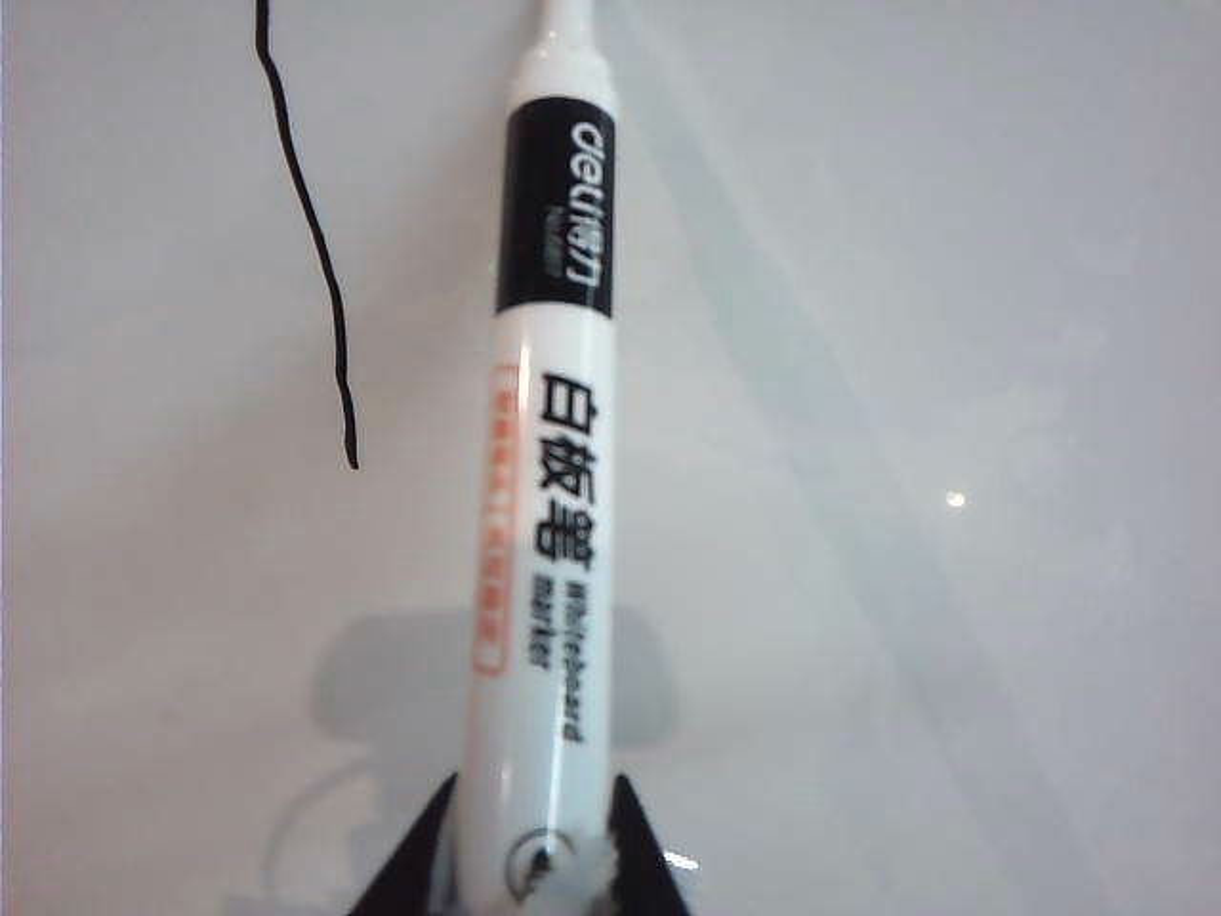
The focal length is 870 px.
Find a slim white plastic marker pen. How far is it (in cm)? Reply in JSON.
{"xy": [537, 777], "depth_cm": 8.3}
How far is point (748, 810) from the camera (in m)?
0.191
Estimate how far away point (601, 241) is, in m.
0.103
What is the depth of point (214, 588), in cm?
21.6
